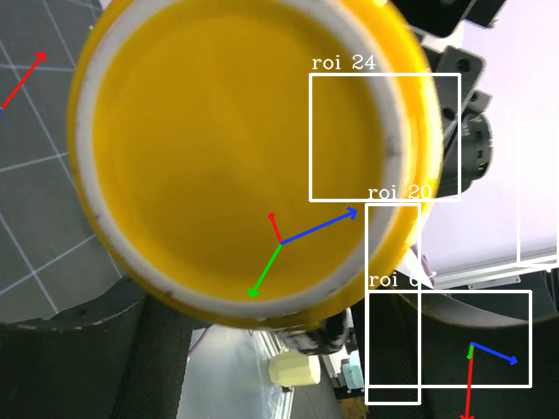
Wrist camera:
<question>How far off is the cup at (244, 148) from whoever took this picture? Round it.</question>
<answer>The cup at (244, 148) has a depth from the camera of 0.07 metres.</answer>
